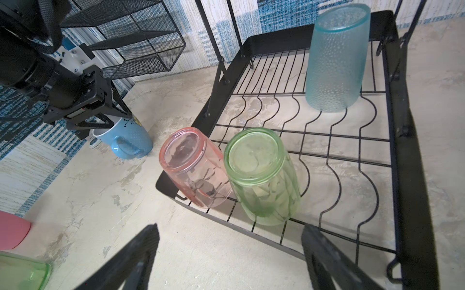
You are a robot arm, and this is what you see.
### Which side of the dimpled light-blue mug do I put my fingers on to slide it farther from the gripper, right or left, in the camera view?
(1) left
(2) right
2

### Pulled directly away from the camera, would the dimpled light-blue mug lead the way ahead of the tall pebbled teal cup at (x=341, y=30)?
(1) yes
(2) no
1

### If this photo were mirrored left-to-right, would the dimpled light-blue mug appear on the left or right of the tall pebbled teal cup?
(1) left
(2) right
2

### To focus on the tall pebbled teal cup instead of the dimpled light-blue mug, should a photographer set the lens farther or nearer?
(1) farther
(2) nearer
2

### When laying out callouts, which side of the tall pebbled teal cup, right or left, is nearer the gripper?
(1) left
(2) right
1

